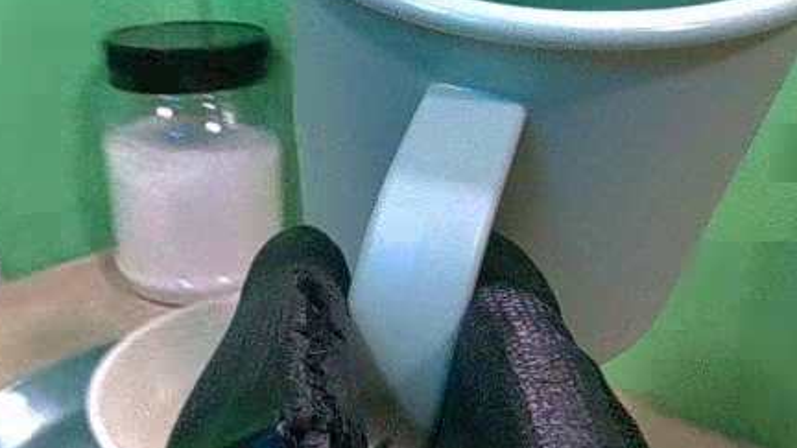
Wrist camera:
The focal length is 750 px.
Query: width of the mug handle?
Result: 12 mm
Query: Length of the mug handle?
[A] 22 mm
[B] 33 mm
Result: B
